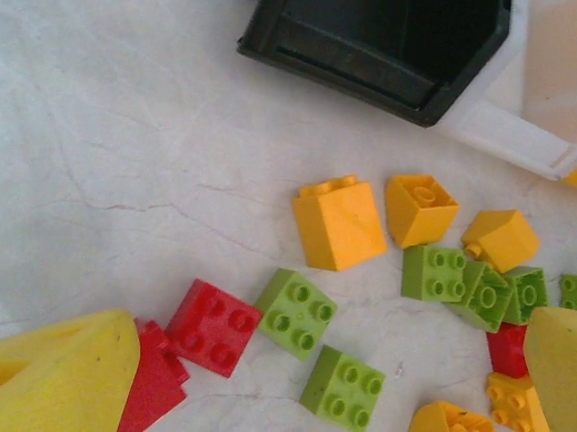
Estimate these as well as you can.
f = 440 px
Prompt: To put the green lego seen at [434, 268] at the image centre by turning the camera, should the camera turn left or right?
(A) right (B) left
Response: (A)

Prompt: If the square green brick seen at [297, 310] were knocked directly away from the green lego seen at [434, 268], would it slide toward the left or right edge of the picture?
(A) right (B) left
Response: (B)

